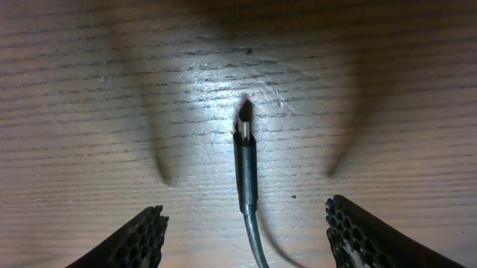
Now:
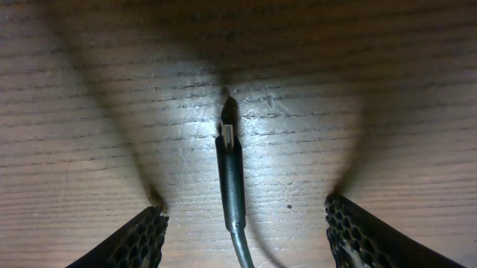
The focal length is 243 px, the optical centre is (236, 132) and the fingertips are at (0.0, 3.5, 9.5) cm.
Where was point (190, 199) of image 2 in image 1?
[206, 188]
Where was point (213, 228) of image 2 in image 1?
[225, 216]
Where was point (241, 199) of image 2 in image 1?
[254, 185]
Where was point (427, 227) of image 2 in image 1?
[418, 218]
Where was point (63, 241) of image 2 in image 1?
[90, 228]
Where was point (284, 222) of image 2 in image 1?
[288, 212]
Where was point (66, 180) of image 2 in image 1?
[101, 170]
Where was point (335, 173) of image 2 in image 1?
[334, 166]
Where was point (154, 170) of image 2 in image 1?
[178, 162]
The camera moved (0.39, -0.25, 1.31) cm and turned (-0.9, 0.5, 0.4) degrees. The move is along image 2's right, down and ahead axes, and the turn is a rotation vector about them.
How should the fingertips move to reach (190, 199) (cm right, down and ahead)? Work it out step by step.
Same point in image 1: (206, 188)
Lens distortion: small
Corrected for the turn = (206, 188) rotated by (0.9, -0.5, -0.4) degrees = (204, 184)
Shift in y = 184 − 199 = -15 px
Pixels from centre = 184 − 132 = 52 px
Depth = (focal length × move down − pixels from centre × move ahead) ÷ shift = (243 × (-0.25) − 52 × 1.31) ÷ (-15) = (-60.75 − 68.12) ÷ (-15) = -128.87 ÷ (-15) = 8.6 cm
Right of the camera = (x − centre x) × depth ÷ focal length = (190 − 236) × 8.6 ÷ 243 = -1.6 cm
Down from the camera = (y − centre y) × depth ÷ focal length = (199 − 132) × 8.6 ÷ 243 = 2.4 cm
Offset = (right, down, depth) − fingertips = (-1.6, 2.4, 8.6) − (0.0, 3.5, 9.5) = (-1.6, -1.1, -0.9) cm
Would the fingertips close on that exact spot? maybe
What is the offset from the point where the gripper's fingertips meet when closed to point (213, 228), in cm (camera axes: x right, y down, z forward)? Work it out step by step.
Same point in image 1: (225, 216)
Lens distortion: small
Corrected for the turn = (225, 216) rotated by (0.9, -0.5, -0.4) degrees = (224, 212)
Shift in y = 212 − 228 = -16 px
Pixels from centre = 212 − 132 = 80 px
Depth = (focal length × move down − pixels from centre × move ahead) ÷ shift = (243 × (-0.25) − 80 × 1.31) ÷ (-16) = (-60.75 − 104.8) ÷ (-16) = -165.55 ÷ (-16) = 10.3 cm
Right of the camera = (x − centre x) × depth ÷ focal length = (213 − 236) × 10.3 ÷ 243 = -1.0 cm
Down from the camera = (y − centre y) × depth ÷ focal length = (228 − 132) × 10.3 ÷ 243 = 4.1 cm
Offset = (right, down, depth) − fingertips = (-1.0, 4.1, 10.3) − (0.0, 3.5, 9.5) = (-1.0, 0.6, 0.8) cm
Would the fingertips close on that exact spot? maybe
